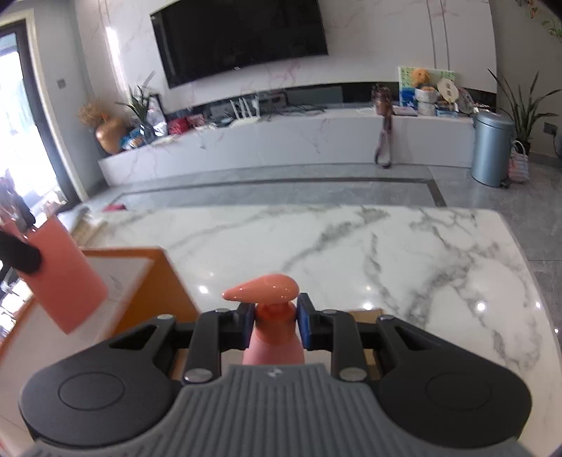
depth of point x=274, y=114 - 164.2 cm
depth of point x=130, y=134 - 194.8 cm
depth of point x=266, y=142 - 161.6 cm
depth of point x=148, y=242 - 50.0 cm
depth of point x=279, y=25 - 122.4 cm
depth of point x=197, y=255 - 43.3 cm
